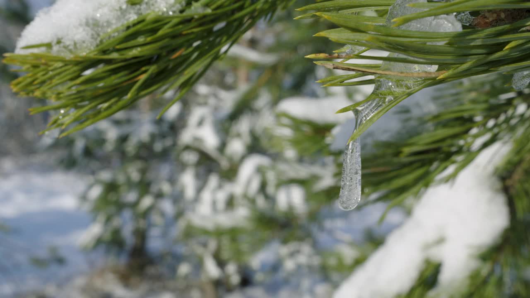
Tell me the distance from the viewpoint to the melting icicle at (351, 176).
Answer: 15.7 centimeters
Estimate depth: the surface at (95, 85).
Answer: 16.1 centimeters
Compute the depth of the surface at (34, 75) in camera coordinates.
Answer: 15.9 centimeters
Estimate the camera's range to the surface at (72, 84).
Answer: 15.6 centimeters
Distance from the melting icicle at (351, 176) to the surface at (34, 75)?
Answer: 12.1 centimeters
